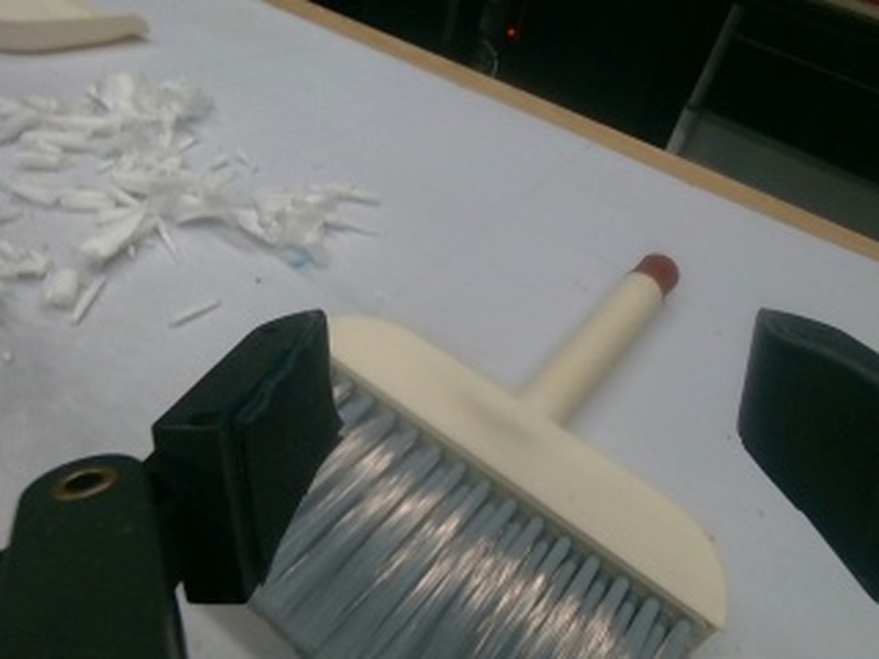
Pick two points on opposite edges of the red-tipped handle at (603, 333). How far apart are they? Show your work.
Physical size ≈ 2.3 cm
Opposite edges: (585, 319), (625, 352)
Size in the image = √((625 − 585)² + (352 − 319)²) = 52 px
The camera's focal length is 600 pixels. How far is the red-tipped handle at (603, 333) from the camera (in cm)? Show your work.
Depth = focal length × physical size ÷ size in the image = 600 × 2.3 ÷ 52 = 26.5 cm
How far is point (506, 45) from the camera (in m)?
1.916
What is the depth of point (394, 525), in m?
0.173
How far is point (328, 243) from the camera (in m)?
0.288
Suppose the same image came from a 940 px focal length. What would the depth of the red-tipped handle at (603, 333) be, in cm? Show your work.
Depth = focal length × physical size ÷ size in the image = 940 × 2.3 ÷ 52 = 41.6 cm
